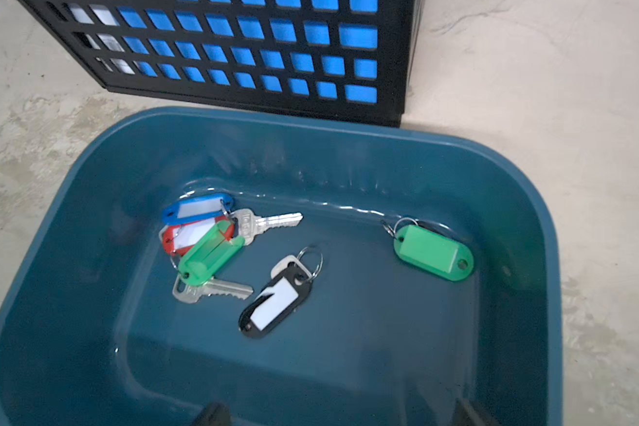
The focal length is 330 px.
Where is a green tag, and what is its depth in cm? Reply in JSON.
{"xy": [425, 249], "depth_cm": 20.5}
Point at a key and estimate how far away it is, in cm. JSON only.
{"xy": [214, 287], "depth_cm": 21.6}
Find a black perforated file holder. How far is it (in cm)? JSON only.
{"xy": [289, 36], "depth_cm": 19.9}
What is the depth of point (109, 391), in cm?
20.1
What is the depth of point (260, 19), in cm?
19.2
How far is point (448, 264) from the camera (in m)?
0.20
